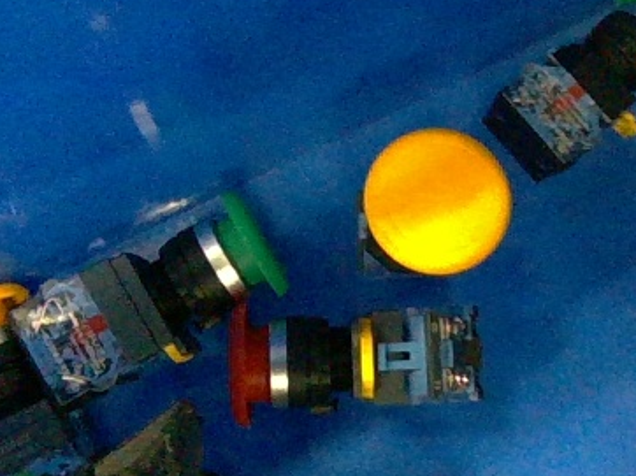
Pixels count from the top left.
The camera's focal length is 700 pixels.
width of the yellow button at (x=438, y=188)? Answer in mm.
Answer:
38 mm
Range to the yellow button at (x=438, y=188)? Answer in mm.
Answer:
181 mm
